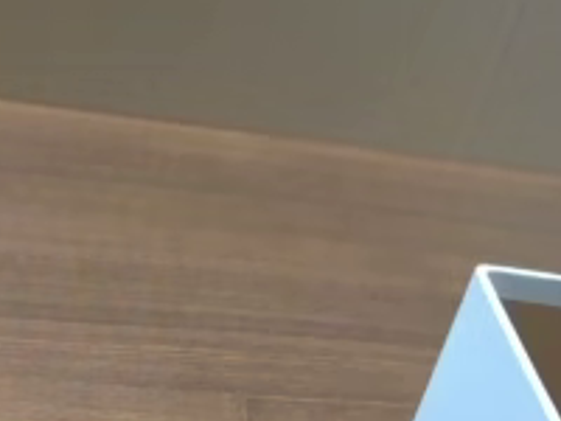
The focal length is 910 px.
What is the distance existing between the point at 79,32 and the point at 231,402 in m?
0.295

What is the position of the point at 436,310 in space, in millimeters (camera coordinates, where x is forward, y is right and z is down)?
(485, 79, 52)

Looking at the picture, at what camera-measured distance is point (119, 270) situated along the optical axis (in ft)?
1.468

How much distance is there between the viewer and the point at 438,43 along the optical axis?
0.614 metres

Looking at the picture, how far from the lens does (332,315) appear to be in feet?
1.498

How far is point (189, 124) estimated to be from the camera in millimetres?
619

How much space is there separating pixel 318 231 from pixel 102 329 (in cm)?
16.6

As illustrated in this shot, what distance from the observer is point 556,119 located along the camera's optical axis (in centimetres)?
65.5

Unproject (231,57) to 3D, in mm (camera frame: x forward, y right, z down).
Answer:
(598, -34, -100)

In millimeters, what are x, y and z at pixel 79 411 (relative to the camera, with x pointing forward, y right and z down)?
(355, -80, 80)

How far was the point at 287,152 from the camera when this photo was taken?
61.3 centimetres

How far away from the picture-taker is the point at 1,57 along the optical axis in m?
0.575

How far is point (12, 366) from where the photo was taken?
368 millimetres

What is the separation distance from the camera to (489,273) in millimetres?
317
